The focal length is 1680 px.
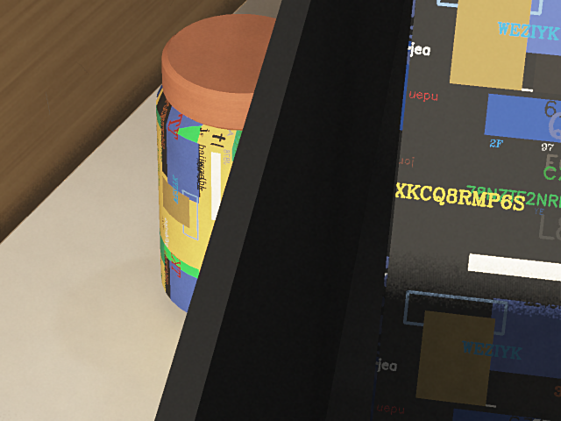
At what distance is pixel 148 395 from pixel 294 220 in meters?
0.211

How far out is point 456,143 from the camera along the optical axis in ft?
1.579

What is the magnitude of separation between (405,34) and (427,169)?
312 millimetres

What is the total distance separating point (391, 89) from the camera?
0.750 metres

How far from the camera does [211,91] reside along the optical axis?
562mm

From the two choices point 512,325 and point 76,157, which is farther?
point 76,157

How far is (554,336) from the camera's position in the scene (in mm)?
486

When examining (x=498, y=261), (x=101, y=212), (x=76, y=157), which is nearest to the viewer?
(x=498, y=261)

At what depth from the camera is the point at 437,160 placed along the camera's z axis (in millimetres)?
483

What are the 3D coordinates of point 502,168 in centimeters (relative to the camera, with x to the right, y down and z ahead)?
(6.3, -1.2, 48.1)

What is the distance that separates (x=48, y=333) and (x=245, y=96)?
0.127m

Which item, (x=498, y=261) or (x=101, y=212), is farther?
(x=101, y=212)

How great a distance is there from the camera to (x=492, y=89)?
47.8cm

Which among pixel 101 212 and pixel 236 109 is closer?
pixel 236 109

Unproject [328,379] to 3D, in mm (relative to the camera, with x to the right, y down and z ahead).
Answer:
(16, 58, 575)

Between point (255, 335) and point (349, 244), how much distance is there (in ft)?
0.854

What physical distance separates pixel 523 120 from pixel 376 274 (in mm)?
179

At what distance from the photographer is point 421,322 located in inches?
19.30

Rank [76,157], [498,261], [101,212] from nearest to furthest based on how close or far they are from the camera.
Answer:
1. [498,261]
2. [101,212]
3. [76,157]

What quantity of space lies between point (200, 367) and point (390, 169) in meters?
0.422

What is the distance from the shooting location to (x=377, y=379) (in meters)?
0.494

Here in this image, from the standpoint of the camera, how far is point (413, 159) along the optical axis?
484 mm

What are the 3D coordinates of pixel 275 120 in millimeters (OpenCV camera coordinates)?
(-1, -18, 345)
